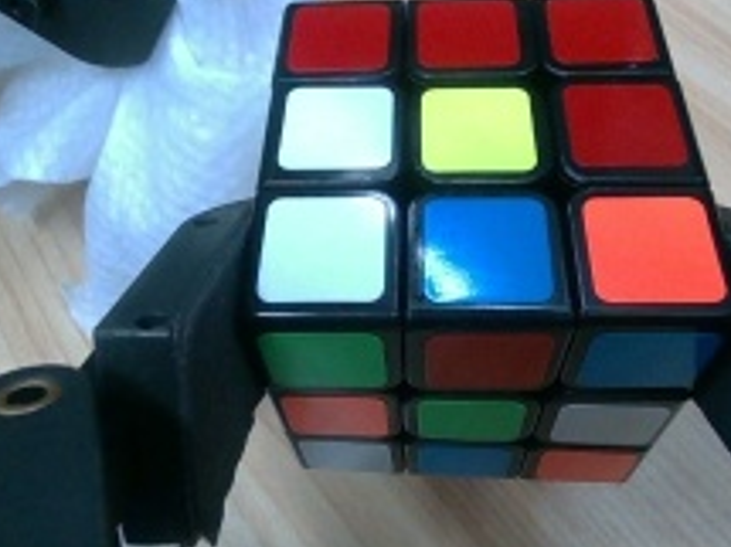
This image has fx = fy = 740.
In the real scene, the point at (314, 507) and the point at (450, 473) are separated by 6.6 centimetres, point to point.
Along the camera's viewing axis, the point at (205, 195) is 14.2 centimetres out.
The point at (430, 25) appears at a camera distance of 9.1 centimetres.
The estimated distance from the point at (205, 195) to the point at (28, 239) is 9.0 centimetres.
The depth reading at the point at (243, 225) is 8.1 centimetres.
